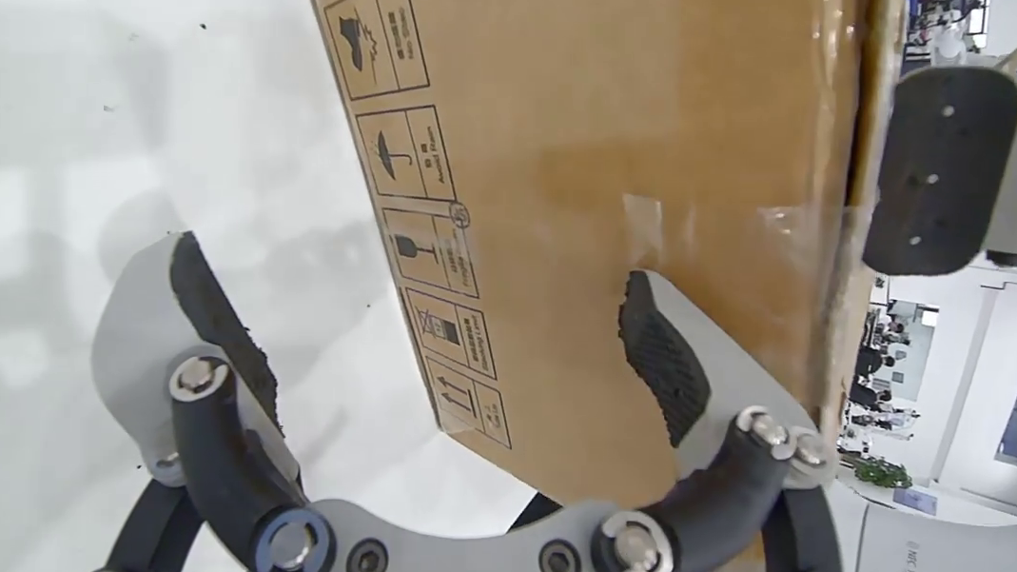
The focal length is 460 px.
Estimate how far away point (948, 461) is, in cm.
623.4
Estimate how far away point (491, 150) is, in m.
0.14
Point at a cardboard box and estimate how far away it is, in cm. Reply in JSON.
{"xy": [610, 34], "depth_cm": 10.1}
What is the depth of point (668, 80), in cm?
9.8
